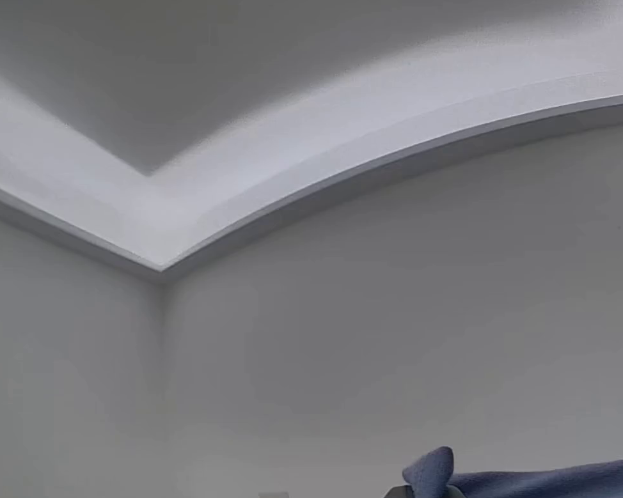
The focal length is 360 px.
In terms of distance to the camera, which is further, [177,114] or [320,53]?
[177,114]

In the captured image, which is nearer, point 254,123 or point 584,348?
point 584,348

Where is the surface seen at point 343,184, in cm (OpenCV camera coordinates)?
(14.4, -31.2, 175.8)

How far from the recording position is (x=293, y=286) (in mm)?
1810

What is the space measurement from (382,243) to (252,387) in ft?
3.070

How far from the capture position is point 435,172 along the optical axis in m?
1.666

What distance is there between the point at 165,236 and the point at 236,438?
140.2cm

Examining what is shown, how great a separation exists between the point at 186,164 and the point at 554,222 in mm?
1854

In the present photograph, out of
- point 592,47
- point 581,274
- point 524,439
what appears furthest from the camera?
point 592,47

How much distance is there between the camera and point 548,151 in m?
1.419

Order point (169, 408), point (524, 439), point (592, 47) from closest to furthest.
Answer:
point (524, 439)
point (592, 47)
point (169, 408)

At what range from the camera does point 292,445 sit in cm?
148.0

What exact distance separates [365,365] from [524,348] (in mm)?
656

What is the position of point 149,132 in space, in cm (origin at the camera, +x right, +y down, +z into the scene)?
(-84.7, -61.8, 176.6)

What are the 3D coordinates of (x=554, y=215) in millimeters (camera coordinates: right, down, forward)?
(980, -185, 1282)

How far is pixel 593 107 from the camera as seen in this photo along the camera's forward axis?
1249 mm

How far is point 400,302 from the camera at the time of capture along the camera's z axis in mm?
1481

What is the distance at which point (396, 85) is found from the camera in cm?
165.5

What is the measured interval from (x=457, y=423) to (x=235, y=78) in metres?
1.744

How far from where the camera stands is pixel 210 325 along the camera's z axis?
79.85 inches

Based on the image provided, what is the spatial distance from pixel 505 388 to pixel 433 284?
520 mm

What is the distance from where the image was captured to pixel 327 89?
1.673 metres

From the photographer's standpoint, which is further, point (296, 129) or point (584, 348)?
point (296, 129)
